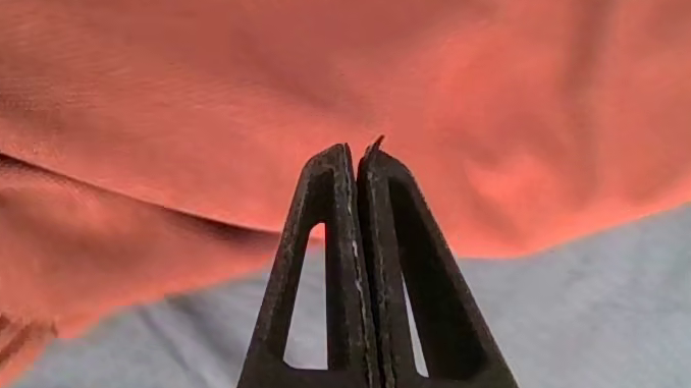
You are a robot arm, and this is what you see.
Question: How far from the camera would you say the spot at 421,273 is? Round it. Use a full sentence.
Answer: The spot at 421,273 appears at a camera distance of 10cm.

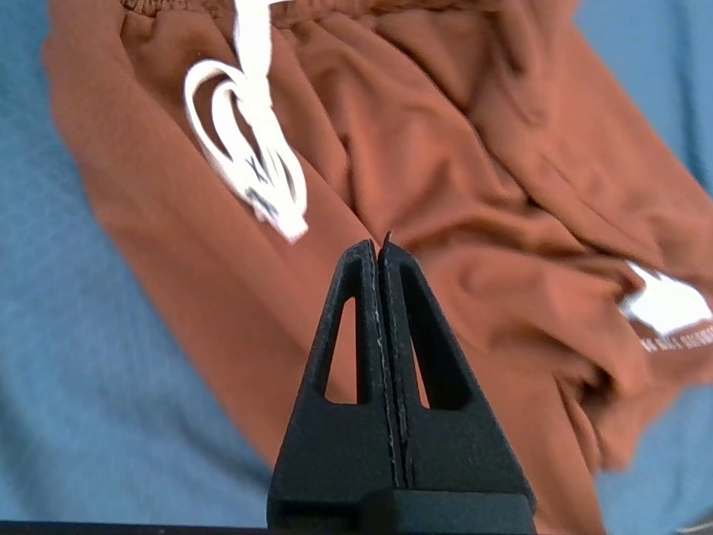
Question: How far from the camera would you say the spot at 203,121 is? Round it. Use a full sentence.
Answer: The spot at 203,121 appears at a camera distance of 20cm.

